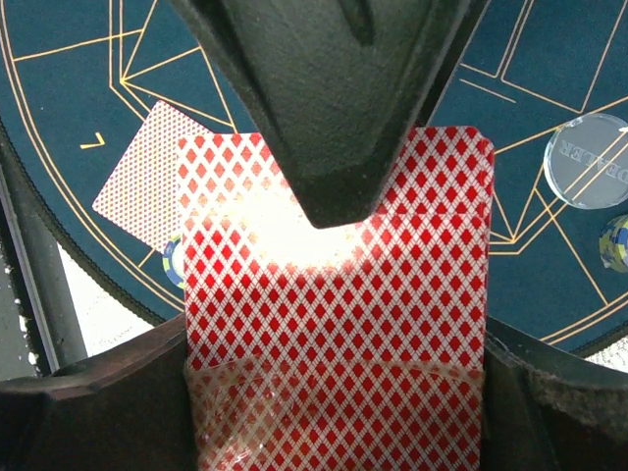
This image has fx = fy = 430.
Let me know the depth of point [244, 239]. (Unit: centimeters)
8.8
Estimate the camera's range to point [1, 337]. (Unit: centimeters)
30.4
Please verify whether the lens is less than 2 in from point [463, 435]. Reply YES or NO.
NO
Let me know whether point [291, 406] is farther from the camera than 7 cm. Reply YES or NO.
YES
